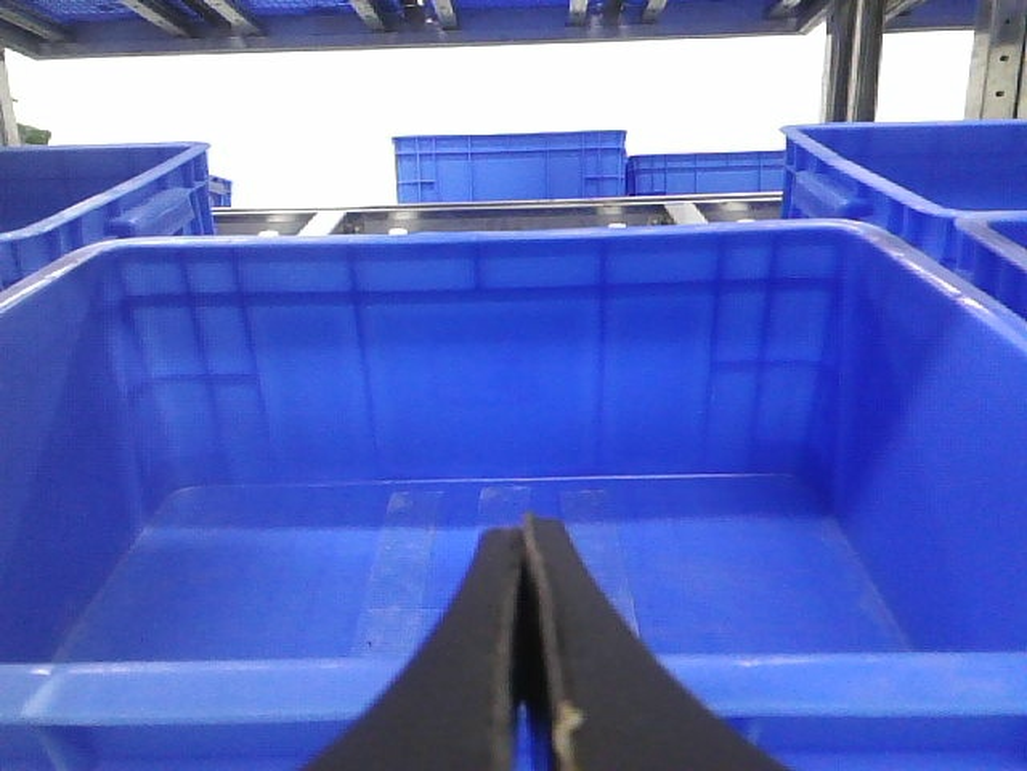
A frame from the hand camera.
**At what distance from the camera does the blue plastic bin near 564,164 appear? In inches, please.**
~51.4 inches

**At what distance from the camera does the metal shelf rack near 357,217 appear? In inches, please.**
~40.3 inches

